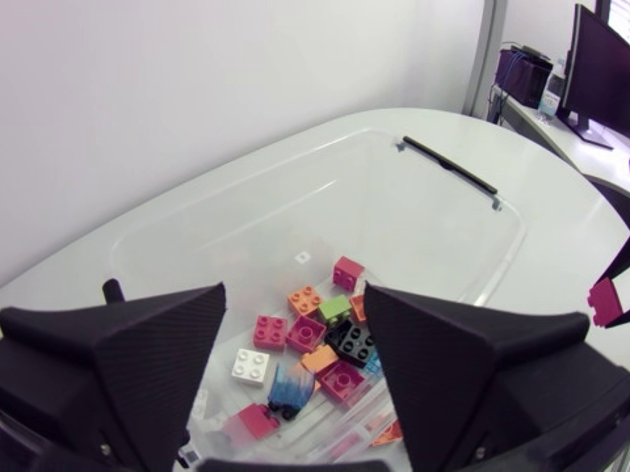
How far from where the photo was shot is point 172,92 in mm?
396

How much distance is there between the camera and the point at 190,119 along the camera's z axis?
451mm

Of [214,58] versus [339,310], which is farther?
[214,58]

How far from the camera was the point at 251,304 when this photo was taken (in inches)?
11.86

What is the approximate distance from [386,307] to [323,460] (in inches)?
3.05

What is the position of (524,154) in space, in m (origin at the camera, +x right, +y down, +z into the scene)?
(0.581, -0.210, 0.649)

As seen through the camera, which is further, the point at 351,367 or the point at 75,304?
the point at 75,304

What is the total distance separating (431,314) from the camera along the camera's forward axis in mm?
65

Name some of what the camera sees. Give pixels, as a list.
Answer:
- clear tub (450, 230)
- magenta brick (607, 302)

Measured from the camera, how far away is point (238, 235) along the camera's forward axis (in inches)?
9.48

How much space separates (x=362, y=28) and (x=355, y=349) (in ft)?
2.27

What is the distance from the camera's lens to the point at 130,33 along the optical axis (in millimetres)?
288

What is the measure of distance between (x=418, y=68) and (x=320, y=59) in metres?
0.47

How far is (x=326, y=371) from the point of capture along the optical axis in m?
0.27

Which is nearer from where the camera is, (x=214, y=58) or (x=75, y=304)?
(x=75, y=304)

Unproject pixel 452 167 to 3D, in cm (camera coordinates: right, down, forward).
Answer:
(12.4, -5.9, 24.2)

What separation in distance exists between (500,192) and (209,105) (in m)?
0.59

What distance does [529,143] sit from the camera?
27.71 inches
